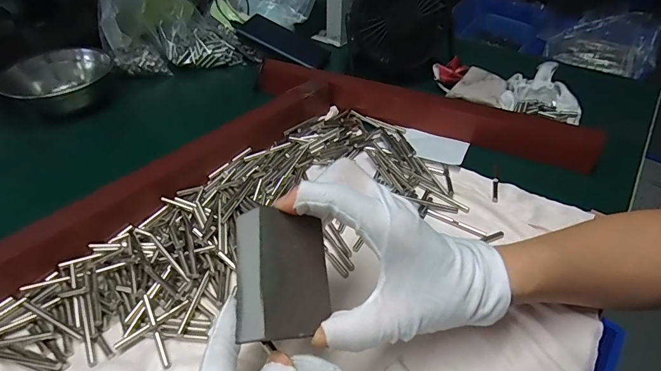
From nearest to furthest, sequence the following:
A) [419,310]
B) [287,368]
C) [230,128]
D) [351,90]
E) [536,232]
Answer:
[287,368], [419,310], [536,232], [230,128], [351,90]

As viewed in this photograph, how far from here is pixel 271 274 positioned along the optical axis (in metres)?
0.203

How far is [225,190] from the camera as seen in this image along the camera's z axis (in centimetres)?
36.8

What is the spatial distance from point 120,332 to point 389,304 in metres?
0.196

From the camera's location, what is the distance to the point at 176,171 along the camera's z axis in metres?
0.371

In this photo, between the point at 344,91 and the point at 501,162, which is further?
the point at 344,91

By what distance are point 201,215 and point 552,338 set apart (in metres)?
0.288

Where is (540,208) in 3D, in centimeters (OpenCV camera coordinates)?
(19.4, 2.1, 36.3)

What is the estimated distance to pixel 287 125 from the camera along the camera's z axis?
442mm

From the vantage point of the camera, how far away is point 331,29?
63.6cm

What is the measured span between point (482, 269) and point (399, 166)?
187 millimetres

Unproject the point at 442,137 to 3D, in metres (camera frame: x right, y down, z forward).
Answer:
(0.128, -0.055, 0.448)

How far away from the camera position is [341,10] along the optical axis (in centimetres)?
60.4

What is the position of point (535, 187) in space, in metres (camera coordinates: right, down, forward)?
(0.221, 0.002, 0.424)

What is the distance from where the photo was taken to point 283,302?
0.201 meters

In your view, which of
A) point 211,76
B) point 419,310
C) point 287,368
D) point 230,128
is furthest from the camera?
point 211,76

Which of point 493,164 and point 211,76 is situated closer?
point 493,164

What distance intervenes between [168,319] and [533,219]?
313 mm

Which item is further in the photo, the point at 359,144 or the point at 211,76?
the point at 211,76

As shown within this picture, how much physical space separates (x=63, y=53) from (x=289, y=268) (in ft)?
1.585

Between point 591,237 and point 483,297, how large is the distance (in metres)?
0.106

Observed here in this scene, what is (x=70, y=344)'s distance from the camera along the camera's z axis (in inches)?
10.74

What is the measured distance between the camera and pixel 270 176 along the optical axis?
393 millimetres
